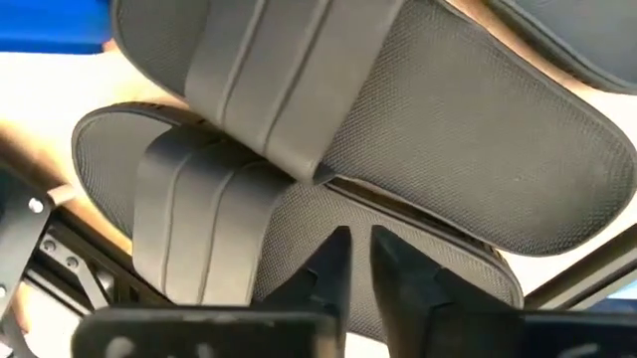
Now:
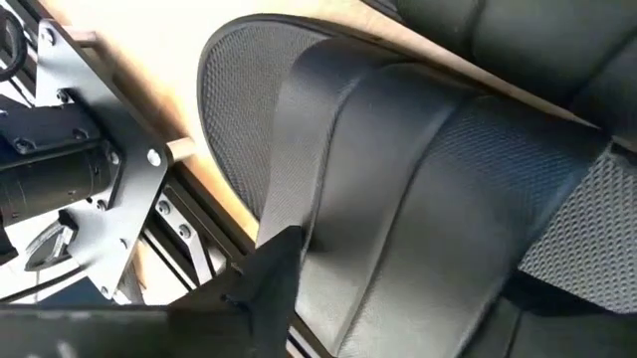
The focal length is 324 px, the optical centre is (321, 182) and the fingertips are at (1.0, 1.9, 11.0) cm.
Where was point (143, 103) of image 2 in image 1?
[16, 159]
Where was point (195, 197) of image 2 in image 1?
[79, 233]
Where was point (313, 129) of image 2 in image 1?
[162, 188]
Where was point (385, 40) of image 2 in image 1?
[206, 121]
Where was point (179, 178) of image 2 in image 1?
[62, 219]
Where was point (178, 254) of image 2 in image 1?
[66, 286]
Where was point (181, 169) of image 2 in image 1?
[63, 212]
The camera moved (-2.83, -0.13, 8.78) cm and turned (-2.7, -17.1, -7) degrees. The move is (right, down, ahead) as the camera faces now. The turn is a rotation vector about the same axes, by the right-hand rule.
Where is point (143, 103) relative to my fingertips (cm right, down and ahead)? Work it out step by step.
Match in image 1: (16, 159)
Lens distortion: small, but the shift is too small to rely on once the turn is undone
Estimated depth: about 21.7 cm
Right of the camera = (x - centre x) * depth / focal length = (143 - 321) * 21.7 / 324 = -11.9 cm
Down from the camera = (y - centre y) * depth / focal length = (103 - 182) * 21.7 / 324 = -5.3 cm
Offset = (right, down, depth) - fingertips = (-11.9, -5.3, 21.7) - (1.0, 1.9, 11.0) = (-12.9, -7.2, 10.7) cm
Between the fingers? no
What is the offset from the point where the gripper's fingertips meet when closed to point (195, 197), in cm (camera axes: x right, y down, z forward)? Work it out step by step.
Match in image 1: (79, 233)
Lens distortion: small
With the camera's turn undone = (79, 233) rotated by (2.7, 17.1, 7) degrees = (203, 191)
Parallax in x = 203 - 195 = 8 px, too small to triangulate
Estimated depth: about 21.1 cm
Right of the camera = (x - centre x) * depth / focal length = (195 - 321) * 21.1 / 324 = -8.2 cm
Down from the camera = (y - centre y) * depth / focal length = (197 - 182) * 21.1 / 324 = 1.0 cm
Offset = (right, down, depth) - fingertips = (-8.2, 1.0, 21.1) - (1.0, 1.9, 11.0) = (-9.2, -0.9, 10.1) cm
Between the fingers? no
